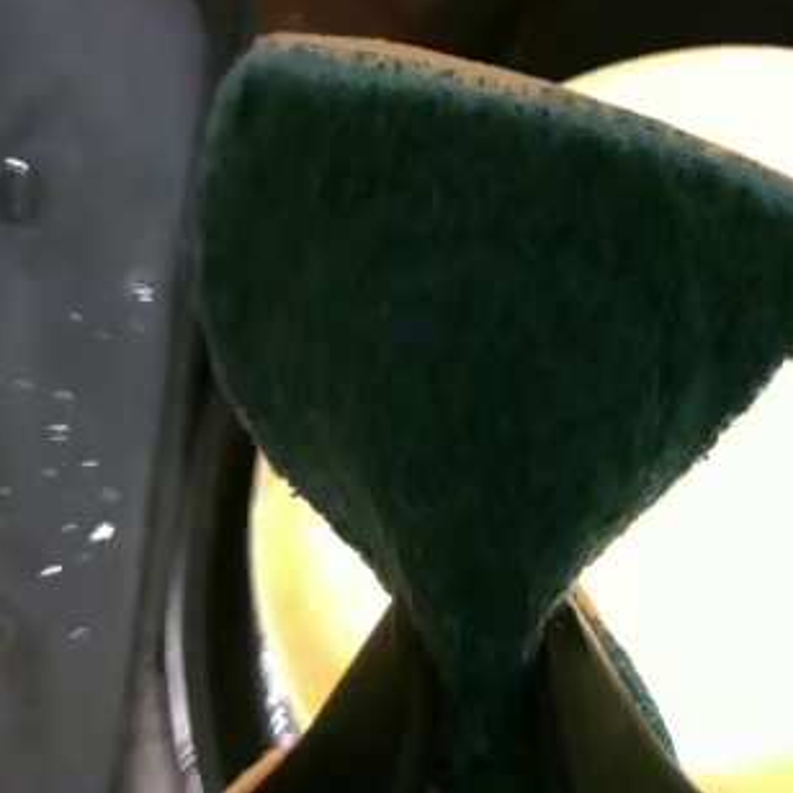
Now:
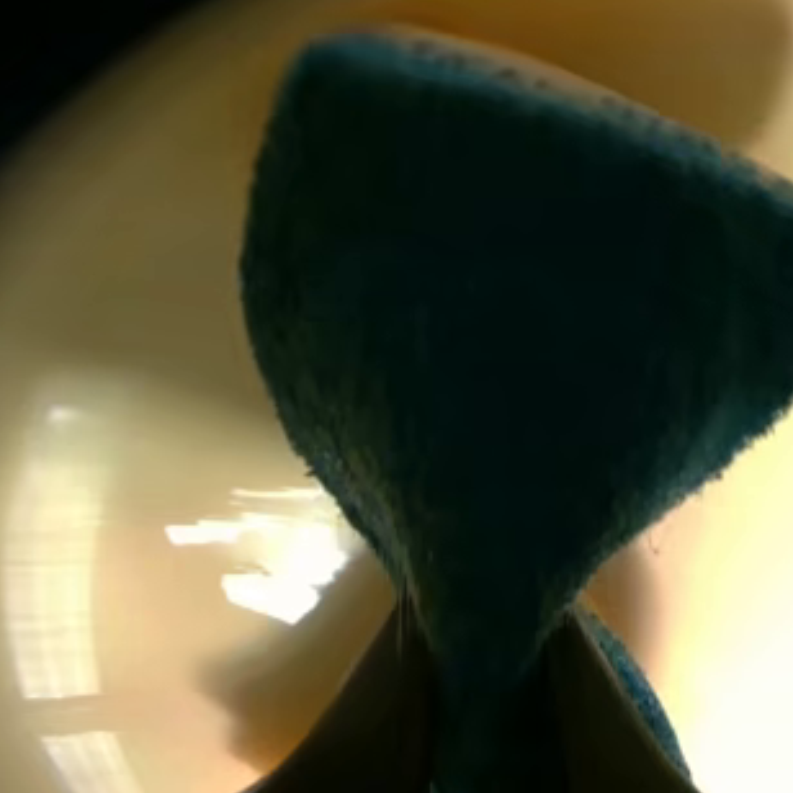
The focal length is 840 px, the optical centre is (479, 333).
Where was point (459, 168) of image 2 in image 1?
moved
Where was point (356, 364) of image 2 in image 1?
moved
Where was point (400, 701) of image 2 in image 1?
on the gripper
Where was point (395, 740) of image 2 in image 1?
on the gripper
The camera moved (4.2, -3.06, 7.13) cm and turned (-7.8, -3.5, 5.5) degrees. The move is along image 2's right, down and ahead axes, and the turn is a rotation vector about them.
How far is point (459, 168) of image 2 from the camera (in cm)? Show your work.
In image 1: it moved, so can't triangulate
Depth by eye ≈ 7.8 cm
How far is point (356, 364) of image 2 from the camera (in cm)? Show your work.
In image 1: it moved, so can't triangulate
Depth by eye ≈ 7.9 cm
